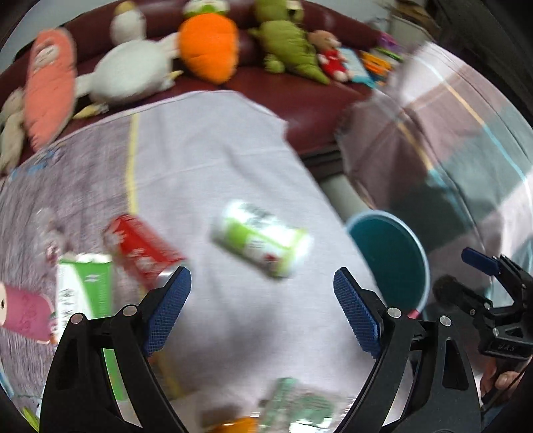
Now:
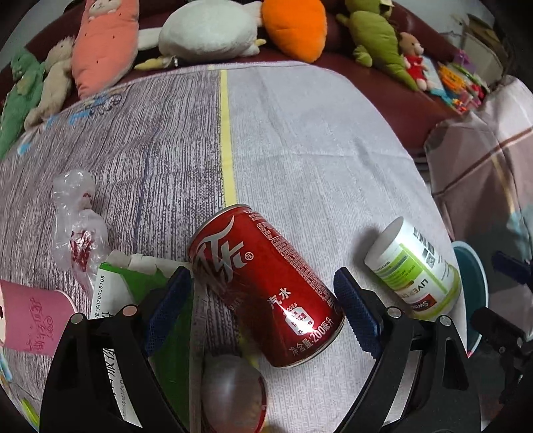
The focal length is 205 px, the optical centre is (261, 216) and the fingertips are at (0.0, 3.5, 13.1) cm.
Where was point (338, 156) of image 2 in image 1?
[210, 166]
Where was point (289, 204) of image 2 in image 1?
[168, 209]
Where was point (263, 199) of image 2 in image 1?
[150, 209]
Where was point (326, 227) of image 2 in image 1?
[193, 219]
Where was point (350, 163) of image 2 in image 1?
[220, 168]
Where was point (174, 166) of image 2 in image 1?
[100, 197]
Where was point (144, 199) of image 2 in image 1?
[86, 222]
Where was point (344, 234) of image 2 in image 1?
[206, 221]
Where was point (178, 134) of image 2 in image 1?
[103, 174]
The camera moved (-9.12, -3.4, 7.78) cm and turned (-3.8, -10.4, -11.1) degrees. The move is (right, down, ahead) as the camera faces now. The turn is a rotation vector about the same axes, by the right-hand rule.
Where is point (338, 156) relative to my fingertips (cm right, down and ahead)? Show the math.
Same point in image 1: (210, 166)
Lens distortion: too large to triangulate
Estimated depth: about 20.6 cm
Right of the camera: about 8.4 cm
Down from the camera: about -6.5 cm
From the fingertips = (right, down, depth) - fingertips = (8.4, -6.5, 20.6) - (0.0, 3.5, 13.1) = (8.4, -10.0, 7.5) cm
Between the fingers? no
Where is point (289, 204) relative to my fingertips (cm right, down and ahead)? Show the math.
Same point in image 1: (168, 209)
Lens distortion: too large to triangulate
Estimated depth: about 17.5 cm
Right of the camera = (x - centre x) * depth / focal length = (289 - 261) * 17.5 / 205 = 2.4 cm
Down from the camera = (y - centre y) * depth / focal length = (204 - 216) * 17.5 / 205 = -1.0 cm
From the fingertips = (right, down, depth) - fingertips = (2.4, -1.0, 17.5) - (0.0, 3.5, 13.1) = (2.4, -4.5, 4.4) cm
Between the fingers? no
